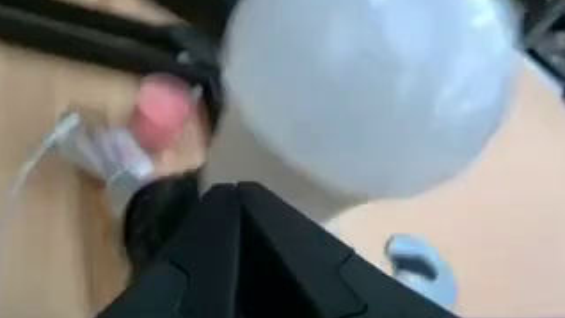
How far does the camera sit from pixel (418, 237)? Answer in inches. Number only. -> 23.0
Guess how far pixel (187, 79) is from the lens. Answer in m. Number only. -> 0.566
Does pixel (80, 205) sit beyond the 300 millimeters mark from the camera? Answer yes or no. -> yes
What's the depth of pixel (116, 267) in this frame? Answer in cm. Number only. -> 39.1
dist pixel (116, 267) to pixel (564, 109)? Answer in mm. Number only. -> 1011
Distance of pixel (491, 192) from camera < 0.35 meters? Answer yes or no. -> no
